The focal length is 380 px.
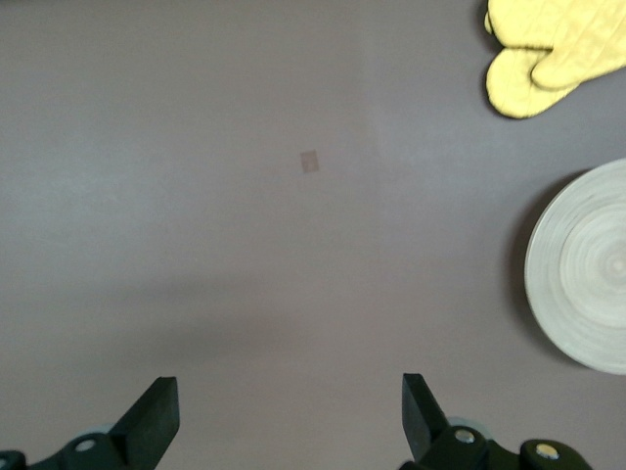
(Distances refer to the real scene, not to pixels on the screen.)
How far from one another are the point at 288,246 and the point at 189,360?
232 millimetres

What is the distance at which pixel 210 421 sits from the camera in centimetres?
58.1

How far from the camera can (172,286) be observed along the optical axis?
566 mm

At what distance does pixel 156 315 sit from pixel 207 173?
227mm

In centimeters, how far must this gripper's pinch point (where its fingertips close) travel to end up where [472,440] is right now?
8.3

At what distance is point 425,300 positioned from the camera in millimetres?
560

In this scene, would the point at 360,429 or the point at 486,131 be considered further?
the point at 360,429

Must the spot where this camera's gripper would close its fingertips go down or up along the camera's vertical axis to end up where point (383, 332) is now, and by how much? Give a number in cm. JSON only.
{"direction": "down", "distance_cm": 7.6}

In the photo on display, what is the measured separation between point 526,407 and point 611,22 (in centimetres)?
55.1

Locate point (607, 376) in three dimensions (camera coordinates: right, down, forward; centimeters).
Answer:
(43.9, 20.6, 56.5)

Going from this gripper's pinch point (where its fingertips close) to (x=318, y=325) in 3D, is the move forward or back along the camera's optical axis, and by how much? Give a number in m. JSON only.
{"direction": "forward", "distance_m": 0.401}

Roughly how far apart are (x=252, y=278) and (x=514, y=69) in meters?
0.472

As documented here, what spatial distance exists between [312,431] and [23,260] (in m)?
0.509

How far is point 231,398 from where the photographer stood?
57.7 centimetres

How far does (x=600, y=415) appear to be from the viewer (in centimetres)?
57.0

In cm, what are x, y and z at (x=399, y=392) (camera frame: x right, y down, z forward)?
(12.6, 23.1, 57.1)

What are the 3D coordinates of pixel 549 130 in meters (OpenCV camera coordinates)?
(0.334, -0.156, 0.538)

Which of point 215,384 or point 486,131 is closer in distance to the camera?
point 486,131

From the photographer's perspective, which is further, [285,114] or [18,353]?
[18,353]

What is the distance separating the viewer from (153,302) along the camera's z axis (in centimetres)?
56.8

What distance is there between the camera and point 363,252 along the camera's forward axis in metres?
0.556

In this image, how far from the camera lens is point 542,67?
50.8 centimetres

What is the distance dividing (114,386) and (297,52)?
571 millimetres

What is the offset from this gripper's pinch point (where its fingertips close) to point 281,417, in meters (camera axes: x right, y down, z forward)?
(-0.043, 0.210, 0.414)

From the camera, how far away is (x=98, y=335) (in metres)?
0.575
